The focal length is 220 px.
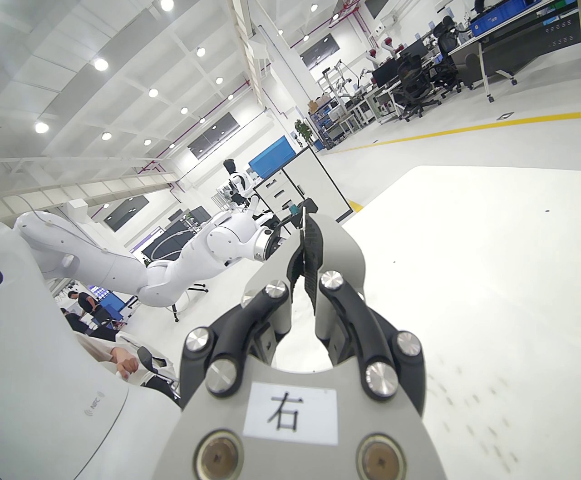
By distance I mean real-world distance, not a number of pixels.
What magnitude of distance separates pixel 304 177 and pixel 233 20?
400.2cm

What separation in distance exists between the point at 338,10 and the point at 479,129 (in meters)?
6.129

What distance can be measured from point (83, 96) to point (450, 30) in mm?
5633

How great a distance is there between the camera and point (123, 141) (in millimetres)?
4667

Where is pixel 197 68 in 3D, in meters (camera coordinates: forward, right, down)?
(4.411, -2.187, -3.412)

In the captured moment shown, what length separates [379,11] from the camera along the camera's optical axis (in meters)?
5.235

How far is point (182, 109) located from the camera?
5.308 meters

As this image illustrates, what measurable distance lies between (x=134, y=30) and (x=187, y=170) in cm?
388.0

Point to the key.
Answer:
(293,210)

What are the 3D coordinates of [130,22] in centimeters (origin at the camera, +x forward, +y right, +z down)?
(255.0, -228.6, -274.9)

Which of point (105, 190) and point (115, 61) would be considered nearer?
point (115, 61)

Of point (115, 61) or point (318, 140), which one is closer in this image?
point (115, 61)

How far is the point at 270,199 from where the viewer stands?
6.942 ft

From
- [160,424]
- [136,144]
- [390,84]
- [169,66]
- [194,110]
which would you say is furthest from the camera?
[194,110]

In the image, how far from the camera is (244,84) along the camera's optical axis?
6.049 metres

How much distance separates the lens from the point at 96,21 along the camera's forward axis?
2.206 metres

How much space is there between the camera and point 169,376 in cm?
135.8

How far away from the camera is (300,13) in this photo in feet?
15.834
